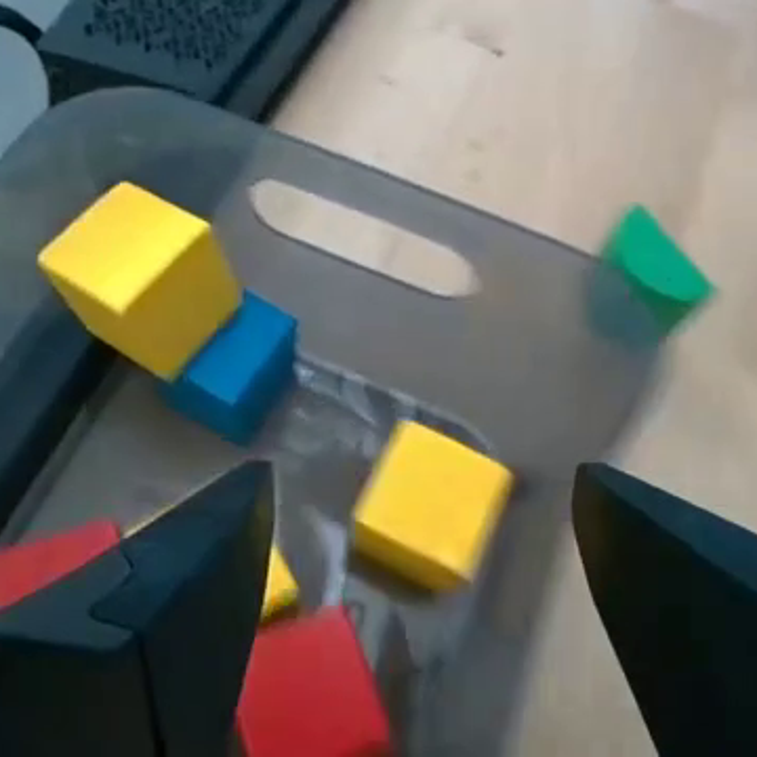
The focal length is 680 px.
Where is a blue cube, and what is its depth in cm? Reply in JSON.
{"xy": [226, 390], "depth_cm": 17.4}
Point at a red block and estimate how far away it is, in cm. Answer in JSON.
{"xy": [26, 566], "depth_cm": 15.0}
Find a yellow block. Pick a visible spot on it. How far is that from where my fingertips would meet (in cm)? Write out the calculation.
Where the fingertips would meet: pixel (423, 504), depth: about 11.0 cm
Yellow block: pixel (133, 263), depth: about 15.0 cm
Ahead = object depth - fingertip depth = 15.0 - 11.0 = 4.0 cm
Right of the fingertips: about -6.0 cm
Down from the fingertips: about -4.6 cm
Straight-line distance = sqrt(ahead^2 + right^2 + down^2) = sqrt(4.0^2 + (-6.0)^2 + (-4.6)^2) = 8.6 cm
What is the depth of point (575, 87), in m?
0.278
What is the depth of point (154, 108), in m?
0.152
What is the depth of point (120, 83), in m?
0.643
